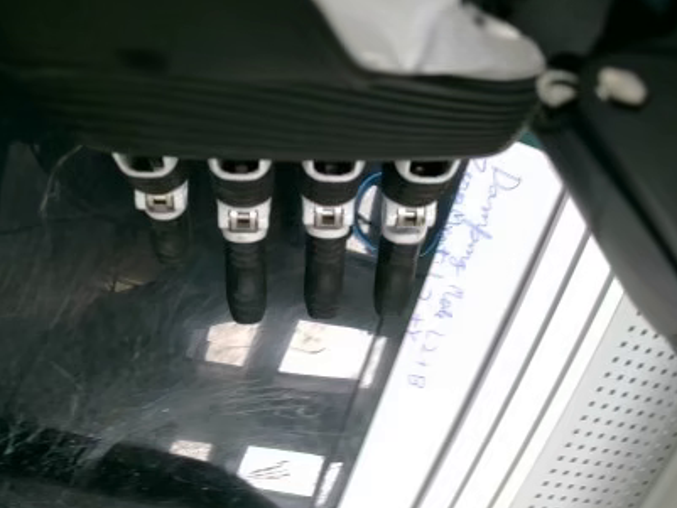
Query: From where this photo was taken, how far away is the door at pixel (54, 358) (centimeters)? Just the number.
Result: 20.8
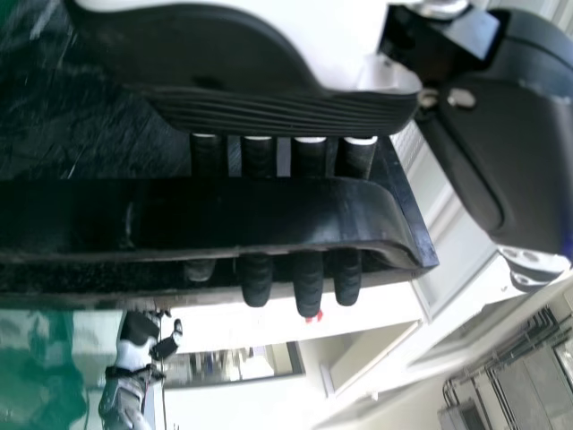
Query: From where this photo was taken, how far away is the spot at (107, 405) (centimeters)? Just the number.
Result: 38.6
